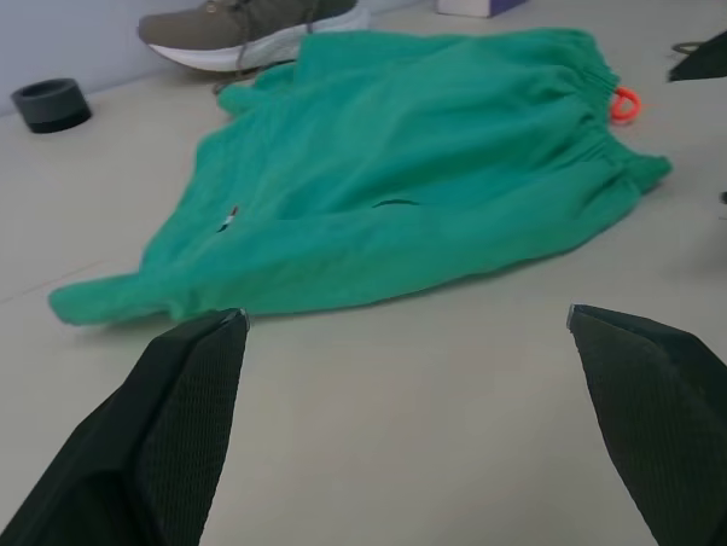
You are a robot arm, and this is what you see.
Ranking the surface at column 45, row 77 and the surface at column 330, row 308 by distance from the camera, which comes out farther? The surface at column 45, row 77 is further.
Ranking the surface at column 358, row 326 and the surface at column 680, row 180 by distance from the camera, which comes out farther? The surface at column 680, row 180 is further.
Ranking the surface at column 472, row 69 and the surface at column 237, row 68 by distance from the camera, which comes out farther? The surface at column 237, row 68 is further.
